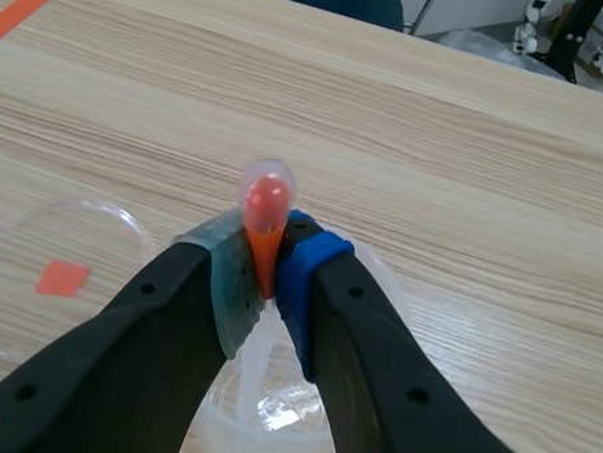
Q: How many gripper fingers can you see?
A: Two
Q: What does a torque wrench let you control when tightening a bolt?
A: How tightly it's turned
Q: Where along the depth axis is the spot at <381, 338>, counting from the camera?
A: 0.076 metres
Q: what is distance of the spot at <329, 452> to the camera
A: 0.230 metres
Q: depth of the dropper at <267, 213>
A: 0.109 metres
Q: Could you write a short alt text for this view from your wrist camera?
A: A black robot gripper holds a small orange item with a clear rounded end above a wooden-looking table.
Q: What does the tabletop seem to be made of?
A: Wood or wood-look laminate
